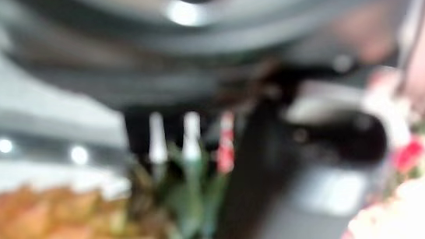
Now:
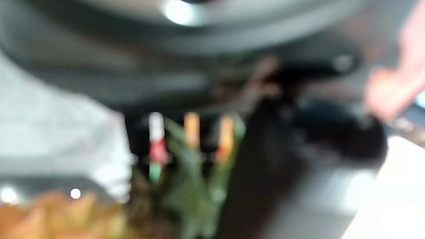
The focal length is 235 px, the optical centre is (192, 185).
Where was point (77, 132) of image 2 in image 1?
hidden
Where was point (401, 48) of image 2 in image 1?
on the gripper
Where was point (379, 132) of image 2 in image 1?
on the gripper
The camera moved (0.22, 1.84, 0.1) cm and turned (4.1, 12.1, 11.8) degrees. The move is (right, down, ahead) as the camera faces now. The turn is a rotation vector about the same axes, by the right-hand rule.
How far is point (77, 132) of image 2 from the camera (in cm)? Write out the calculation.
Match in image 1: hidden, so can't triangulate
Depth ≈ 63.4 cm
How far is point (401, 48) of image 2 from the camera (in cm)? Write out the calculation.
Match in image 1: it moves with the camera, so can't triangulate
Depth ≈ 4.5 cm
